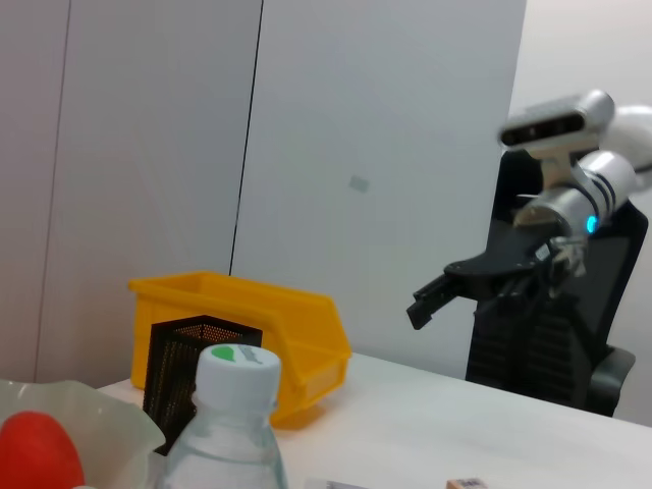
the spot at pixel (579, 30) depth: 71.2 in
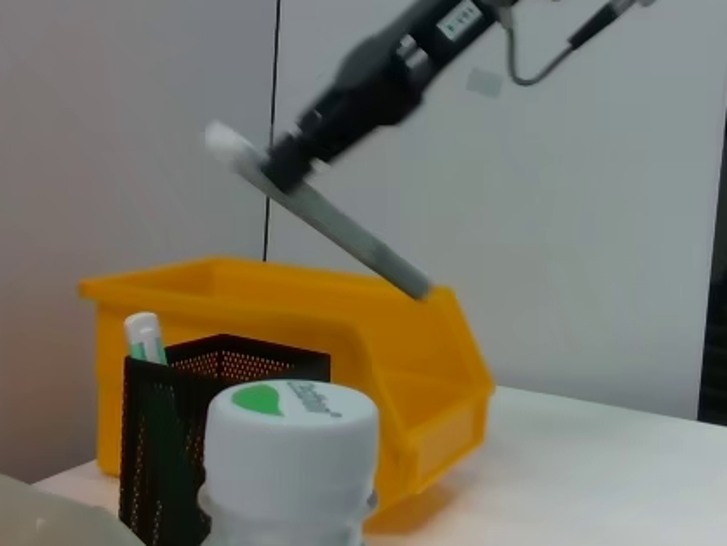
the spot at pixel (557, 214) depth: 35.2 in
